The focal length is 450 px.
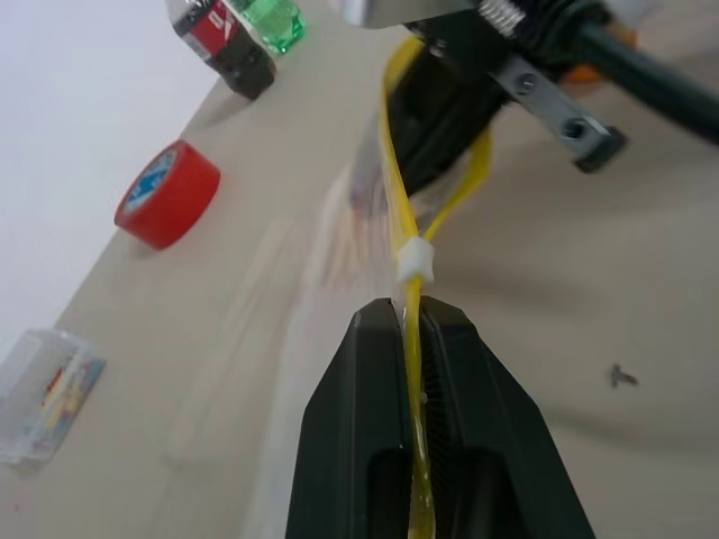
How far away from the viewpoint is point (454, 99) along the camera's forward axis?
145 mm

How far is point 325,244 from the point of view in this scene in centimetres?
26.5

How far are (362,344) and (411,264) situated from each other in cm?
2.4

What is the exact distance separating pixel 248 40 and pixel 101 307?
330mm

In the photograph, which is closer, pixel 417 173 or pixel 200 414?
pixel 417 173

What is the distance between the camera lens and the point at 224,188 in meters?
0.439

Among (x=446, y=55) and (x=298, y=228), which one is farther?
(x=298, y=228)

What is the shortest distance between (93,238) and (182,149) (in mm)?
237

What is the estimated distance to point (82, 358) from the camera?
370 mm

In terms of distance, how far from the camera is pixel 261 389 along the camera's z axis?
23.1cm

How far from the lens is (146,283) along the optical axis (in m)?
0.429

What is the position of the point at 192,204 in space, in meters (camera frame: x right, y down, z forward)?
(-0.163, -0.067, 0.431)

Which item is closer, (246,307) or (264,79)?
(246,307)

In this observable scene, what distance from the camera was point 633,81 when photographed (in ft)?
0.317

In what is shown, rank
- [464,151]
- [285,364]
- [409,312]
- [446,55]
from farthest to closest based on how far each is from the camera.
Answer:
[285,364], [464,151], [446,55], [409,312]

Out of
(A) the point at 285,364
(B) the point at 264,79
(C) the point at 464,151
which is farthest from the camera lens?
(B) the point at 264,79

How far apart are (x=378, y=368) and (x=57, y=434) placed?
1.286 feet

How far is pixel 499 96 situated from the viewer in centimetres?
14.1

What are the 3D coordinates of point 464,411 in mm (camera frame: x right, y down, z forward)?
(15, 19, 62)

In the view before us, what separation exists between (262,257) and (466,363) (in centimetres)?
25.4

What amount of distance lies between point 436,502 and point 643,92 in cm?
9.5

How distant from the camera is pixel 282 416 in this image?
0.686 ft

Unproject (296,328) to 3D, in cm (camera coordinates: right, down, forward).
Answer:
(-3.5, 2.9, 24.0)
